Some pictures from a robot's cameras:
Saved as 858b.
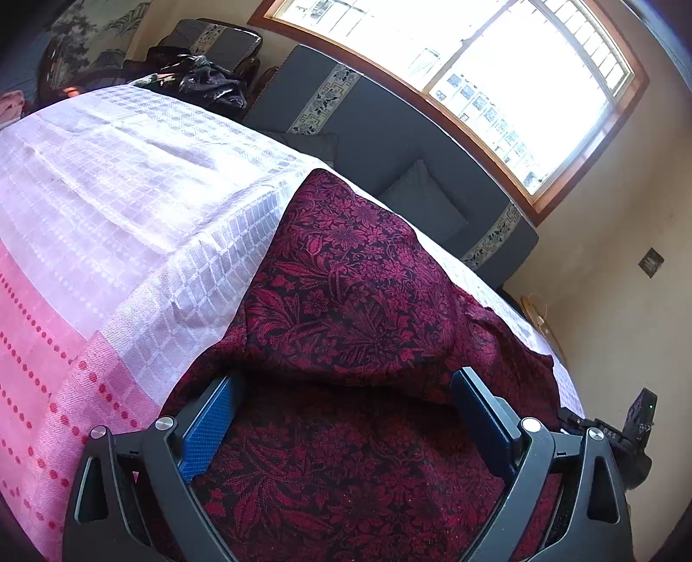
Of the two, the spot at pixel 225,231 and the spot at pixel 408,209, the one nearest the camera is the spot at pixel 225,231.
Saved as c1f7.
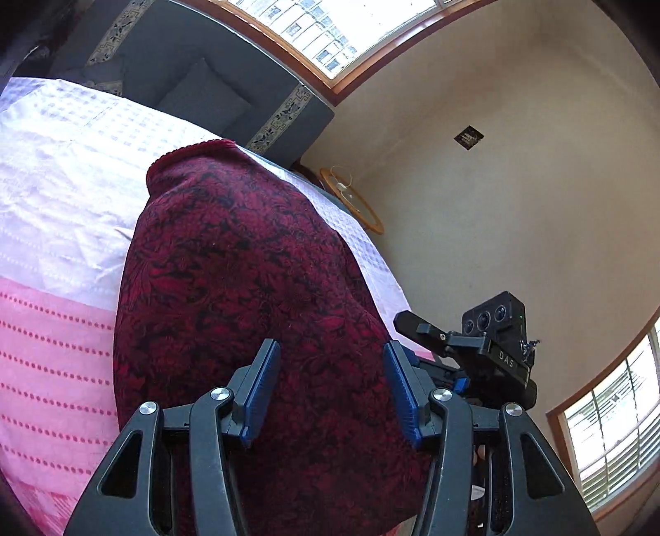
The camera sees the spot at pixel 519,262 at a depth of 1226 mm.
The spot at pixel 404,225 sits 1732 mm from the camera.
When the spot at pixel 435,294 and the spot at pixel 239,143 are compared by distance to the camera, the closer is the spot at pixel 239,143.
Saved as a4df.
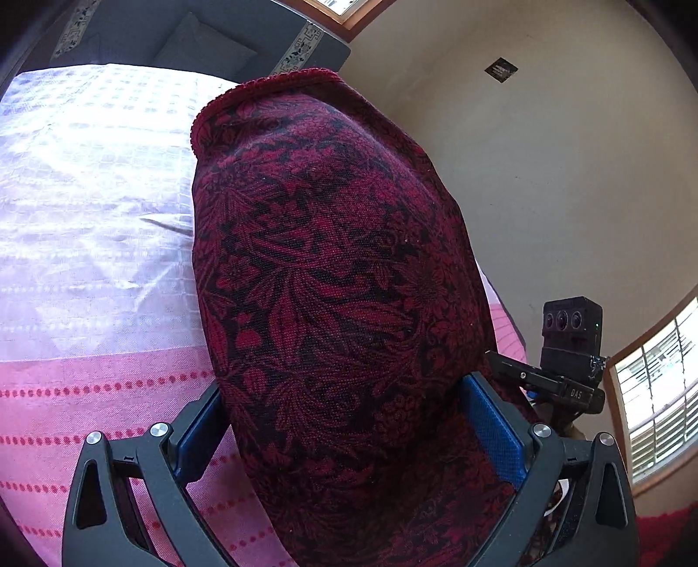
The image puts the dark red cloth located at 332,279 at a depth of 85 mm.
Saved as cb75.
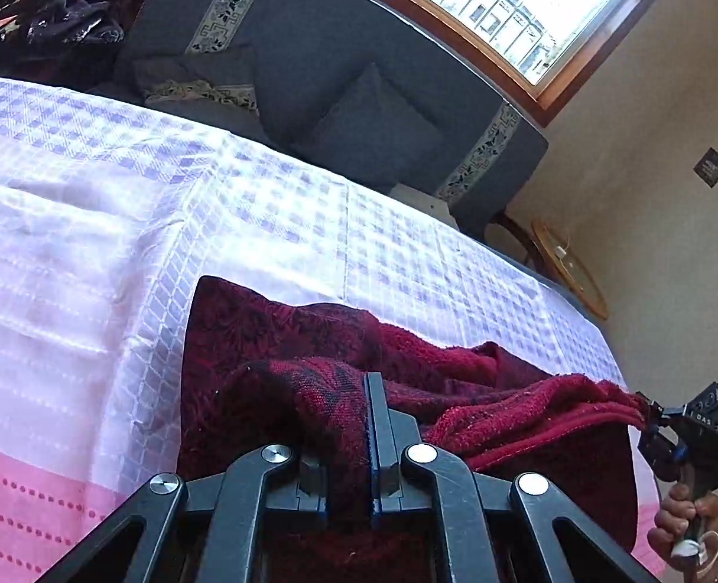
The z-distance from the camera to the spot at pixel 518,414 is 120 mm.
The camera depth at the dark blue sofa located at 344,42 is 932 mm.
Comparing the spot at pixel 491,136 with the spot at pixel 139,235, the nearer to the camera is the spot at pixel 139,235.
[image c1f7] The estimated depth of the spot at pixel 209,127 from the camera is 876 mm.
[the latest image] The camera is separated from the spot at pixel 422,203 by 1285 mm.
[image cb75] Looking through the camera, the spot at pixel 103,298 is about 187 mm away.
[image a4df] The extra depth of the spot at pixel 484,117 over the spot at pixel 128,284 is 1167 mm.
